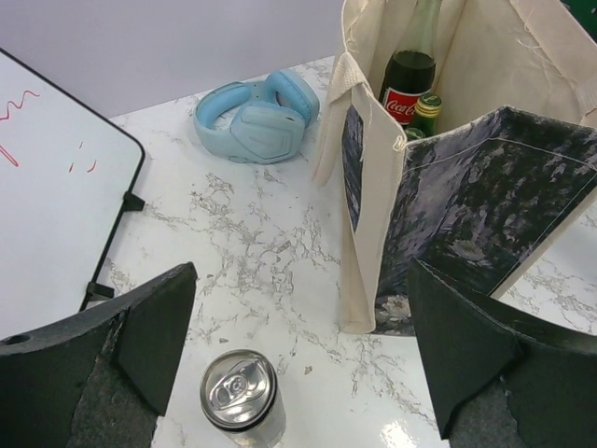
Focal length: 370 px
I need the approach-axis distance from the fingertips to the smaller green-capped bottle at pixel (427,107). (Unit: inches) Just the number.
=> 10.9
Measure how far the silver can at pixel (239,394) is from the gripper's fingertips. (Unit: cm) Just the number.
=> 15.7
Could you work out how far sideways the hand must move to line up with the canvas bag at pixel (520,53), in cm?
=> right: 20.5
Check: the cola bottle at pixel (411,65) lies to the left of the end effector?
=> no
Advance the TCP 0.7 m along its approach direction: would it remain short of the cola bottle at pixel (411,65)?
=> no
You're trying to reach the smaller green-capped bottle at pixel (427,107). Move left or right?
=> right
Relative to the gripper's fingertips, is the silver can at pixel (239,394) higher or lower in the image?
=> lower
